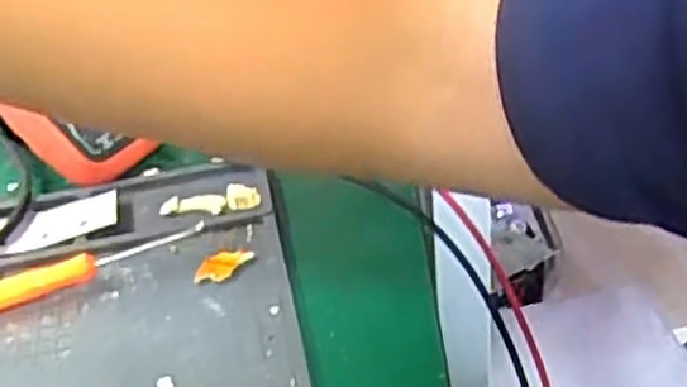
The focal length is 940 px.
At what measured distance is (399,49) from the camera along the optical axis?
29.6 cm

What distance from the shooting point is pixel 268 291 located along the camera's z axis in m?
0.389

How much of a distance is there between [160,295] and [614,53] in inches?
8.70

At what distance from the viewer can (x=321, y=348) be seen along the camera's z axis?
0.365 metres

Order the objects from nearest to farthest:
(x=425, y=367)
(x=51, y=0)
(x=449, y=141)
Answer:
1. (x=51, y=0)
2. (x=449, y=141)
3. (x=425, y=367)

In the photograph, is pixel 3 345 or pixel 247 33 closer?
pixel 247 33

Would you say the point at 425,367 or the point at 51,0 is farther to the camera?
the point at 425,367

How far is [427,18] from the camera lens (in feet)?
0.977

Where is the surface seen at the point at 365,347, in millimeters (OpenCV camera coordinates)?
(8, 60, 364)

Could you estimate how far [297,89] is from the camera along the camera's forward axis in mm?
293

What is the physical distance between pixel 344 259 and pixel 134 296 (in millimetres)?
92

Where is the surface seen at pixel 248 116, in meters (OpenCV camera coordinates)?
(-0.030, -0.024, 0.295)

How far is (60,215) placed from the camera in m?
0.443

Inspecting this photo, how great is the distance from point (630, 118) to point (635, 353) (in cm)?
78.6

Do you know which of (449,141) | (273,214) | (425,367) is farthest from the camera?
(273,214)

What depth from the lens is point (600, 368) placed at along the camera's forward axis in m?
0.980

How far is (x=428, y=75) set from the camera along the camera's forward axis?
0.298 metres

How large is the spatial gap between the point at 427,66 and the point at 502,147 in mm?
35

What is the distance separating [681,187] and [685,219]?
0.011 meters

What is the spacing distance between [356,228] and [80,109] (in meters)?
0.142

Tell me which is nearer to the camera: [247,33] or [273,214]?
[247,33]

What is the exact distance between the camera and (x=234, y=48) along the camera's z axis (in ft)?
0.933

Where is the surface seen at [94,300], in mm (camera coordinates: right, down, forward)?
(-107, 46, 399)
